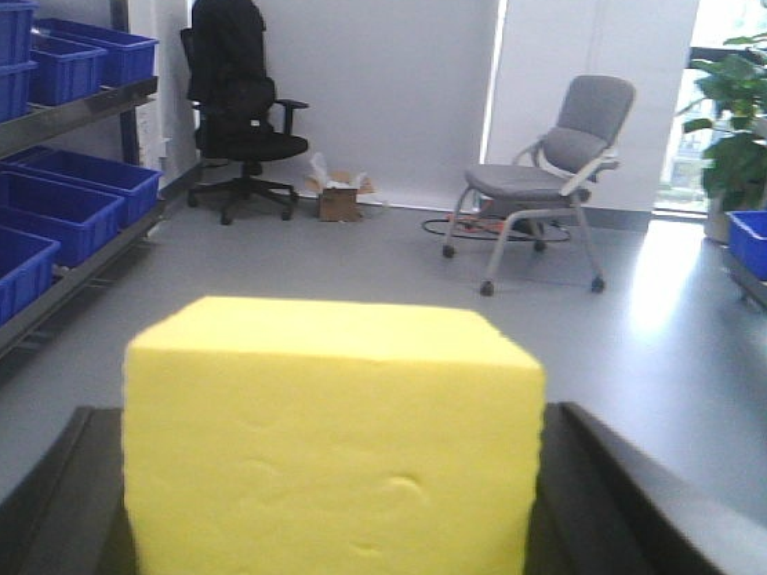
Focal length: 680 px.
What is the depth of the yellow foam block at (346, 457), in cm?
8.5
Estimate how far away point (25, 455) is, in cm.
172.3
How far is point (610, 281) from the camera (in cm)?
300.7
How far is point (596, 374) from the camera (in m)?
2.248
